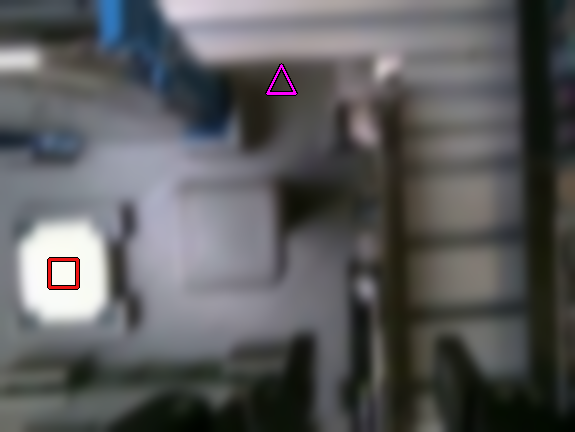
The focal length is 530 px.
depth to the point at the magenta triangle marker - 27.9 cm
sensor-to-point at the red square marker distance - 27.3 cm
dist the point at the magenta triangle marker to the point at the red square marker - 14.6 cm
